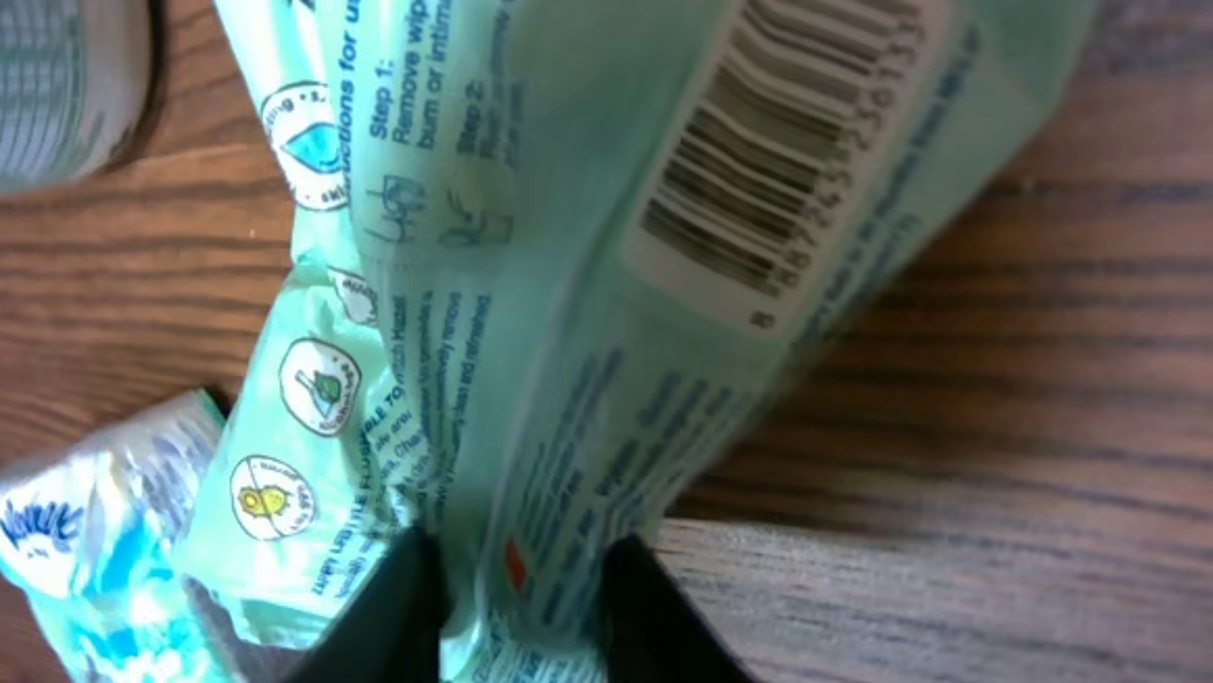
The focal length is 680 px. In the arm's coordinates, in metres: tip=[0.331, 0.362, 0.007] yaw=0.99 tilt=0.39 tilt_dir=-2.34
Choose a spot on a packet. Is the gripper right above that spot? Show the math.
Packet: at (627, 143)
Going straight down, the gripper lands at: (540, 563)
Gap right in the picture ≈ 0.010 m
Gap up in the picture ≈ 0.058 m
Picture right, in the arm's axes = (cos(yaw), sin(yaw)) = (cos(0.99), sin(0.99)) = (0.549, 0.836)
Picture up, in the arm's axes = (-sin(yaw), cos(yaw)) = (-0.836, 0.549)
Move = gap right · picture right + gap up · picture up = 0.010 · (0.549, 0.836) + 0.058 · (-0.836, 0.549) = (-0.043, 0.040) m
New position = tip + move = (0.331, 0.362) + (-0.043, 0.040) = (0.288, 0.402) m
Distance to move = √((-0.043)² + 0.040²) = 0.059 m
Lined up (within 0.02 m)? 0.059 ≥ 0.02, so no
